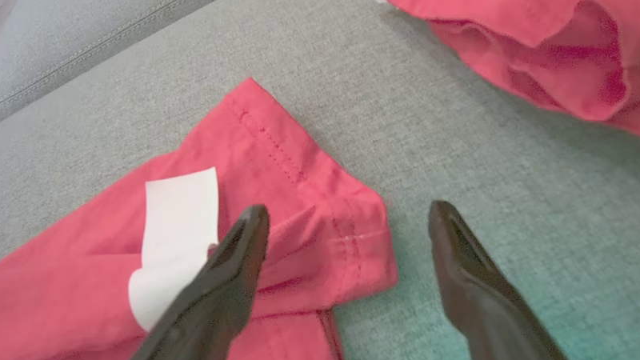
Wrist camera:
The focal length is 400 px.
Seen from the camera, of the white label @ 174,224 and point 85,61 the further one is point 85,61.
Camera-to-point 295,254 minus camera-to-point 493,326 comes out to 0.055 m.
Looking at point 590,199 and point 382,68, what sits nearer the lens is point 590,199.
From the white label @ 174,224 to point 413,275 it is 0.081 m.
